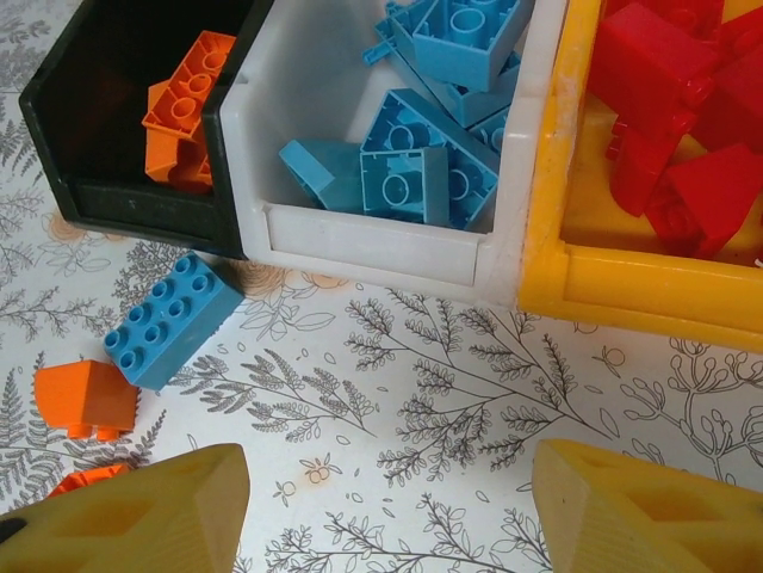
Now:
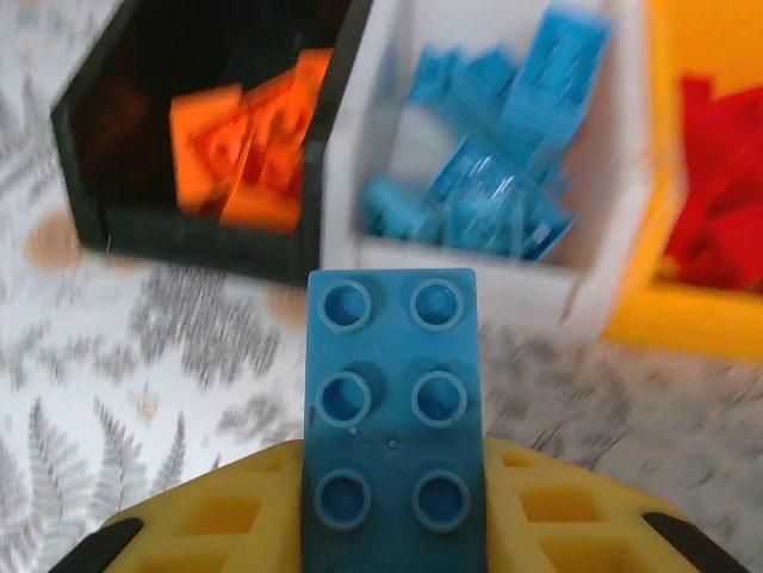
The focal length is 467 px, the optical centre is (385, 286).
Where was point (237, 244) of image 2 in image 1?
[174, 212]
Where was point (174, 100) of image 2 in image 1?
[160, 87]
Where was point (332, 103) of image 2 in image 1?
[235, 68]
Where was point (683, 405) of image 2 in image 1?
[637, 389]
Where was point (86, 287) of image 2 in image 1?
[87, 257]
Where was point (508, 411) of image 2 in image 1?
[430, 386]
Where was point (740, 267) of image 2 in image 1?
[704, 222]
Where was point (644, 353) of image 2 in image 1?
[597, 328]
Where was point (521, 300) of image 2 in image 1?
[427, 262]
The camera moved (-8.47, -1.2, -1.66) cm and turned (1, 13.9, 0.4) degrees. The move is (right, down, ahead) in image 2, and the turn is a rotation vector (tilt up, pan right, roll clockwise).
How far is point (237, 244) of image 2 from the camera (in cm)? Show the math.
Match in image 1: (174, 212)
Lens distortion: small
Without the rotation = (174, 212) rotated by (-1, -13.9, -0.4) degrees = (18, 211)
Disparity in x = 18 - 237 = -219 px
Pixels from centre = 18 - 385 = -367 px
Depth = (focal length × move right - pixels from centre × move ahead) / disparity = (467 × (-8.47) - (-367) × (-1.66)) / (-219) = (-3955.49 - 609.22) / (-219) = -4564.71 / (-219) = 20.8 cm
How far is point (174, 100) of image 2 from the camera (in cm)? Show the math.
Match in image 1: (160, 87)
Lens distortion: small
Without the rotation = (160, 87) rotated by (-1, -13.9, -0.4) degrees = (-1, 66)
Disparity in x = -1 - 174 = -175 px
Pixels from centre = -1 - 385 = -386 px
Depth = (focal length × move right - pixels from centre × move ahead) / disparity = (467 × (-8.47) - (-386) × (-1.66)) / (-175) = (-3955.49 - 640.76) / (-175) = -4596.25 / (-175) = 26.3 cm
